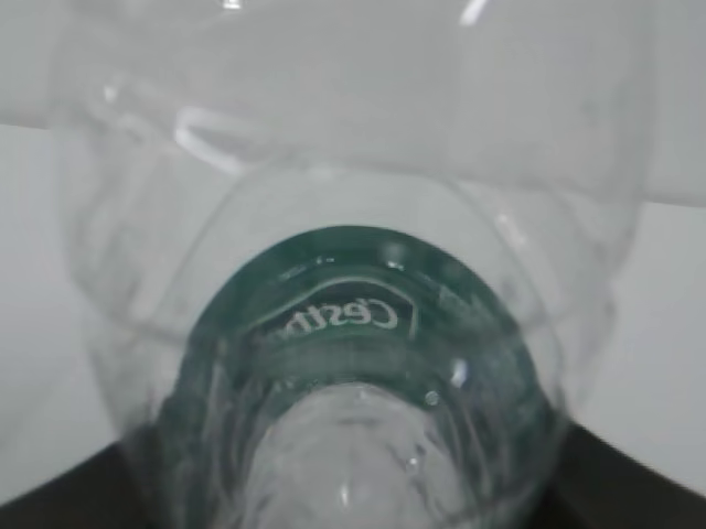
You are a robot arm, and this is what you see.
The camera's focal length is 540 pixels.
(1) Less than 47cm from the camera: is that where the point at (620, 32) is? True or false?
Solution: true
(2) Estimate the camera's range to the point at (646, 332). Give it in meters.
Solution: 0.296m
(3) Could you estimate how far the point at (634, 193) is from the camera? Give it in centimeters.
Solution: 43.1cm
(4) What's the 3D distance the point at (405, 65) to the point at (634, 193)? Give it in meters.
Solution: 0.212m
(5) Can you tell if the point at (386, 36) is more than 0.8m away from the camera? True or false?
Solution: false
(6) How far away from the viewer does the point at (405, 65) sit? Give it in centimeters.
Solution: 37.1cm
